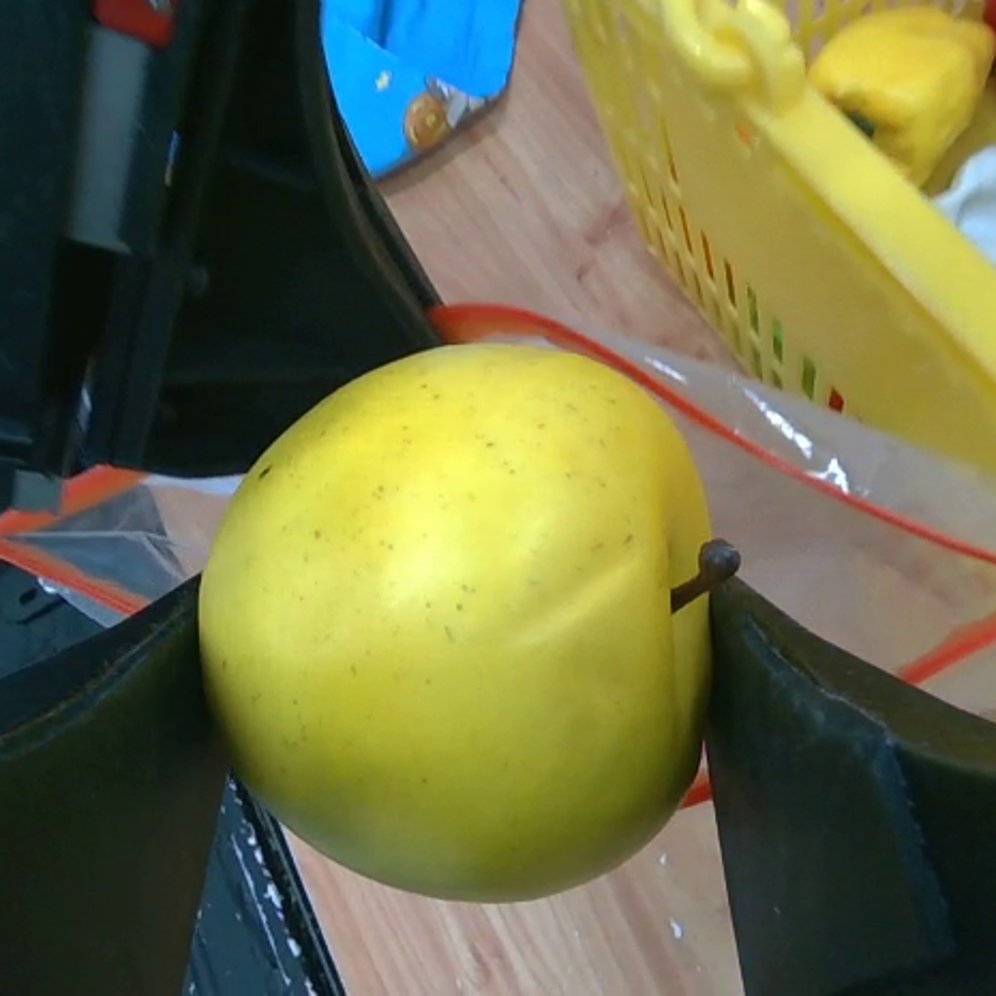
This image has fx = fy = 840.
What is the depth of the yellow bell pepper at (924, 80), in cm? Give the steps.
Actual size ≈ 6.6 cm
Endpoints: (861, 18), (968, 123)
Apparent size = √((968 − 861)² + (123 − 18)²) = 150 px
Depth = focal length × actual size / apparent size = 840 × 6.6 / 150 = 37.0 cm
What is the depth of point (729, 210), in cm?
25.8
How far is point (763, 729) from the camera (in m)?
0.101
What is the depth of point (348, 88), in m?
0.462
